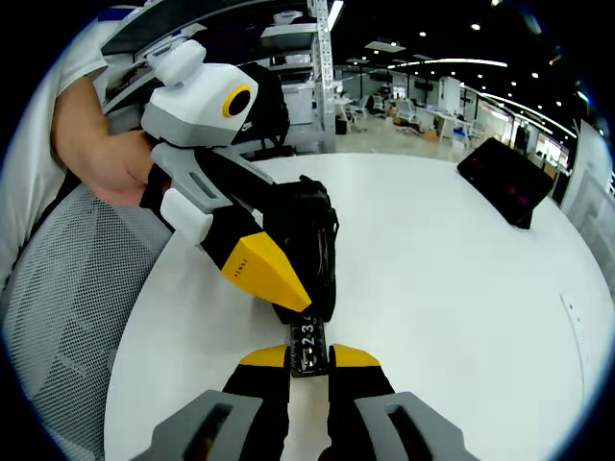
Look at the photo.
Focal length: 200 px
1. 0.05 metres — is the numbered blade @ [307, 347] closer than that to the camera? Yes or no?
No
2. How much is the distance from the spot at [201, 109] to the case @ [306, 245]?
About 10.8 centimetres
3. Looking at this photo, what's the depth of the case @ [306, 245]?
About 12.9 centimetres
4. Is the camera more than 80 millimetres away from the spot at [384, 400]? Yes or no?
No
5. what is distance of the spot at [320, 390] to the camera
About 11.6 centimetres
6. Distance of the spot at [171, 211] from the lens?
About 8.8 centimetres
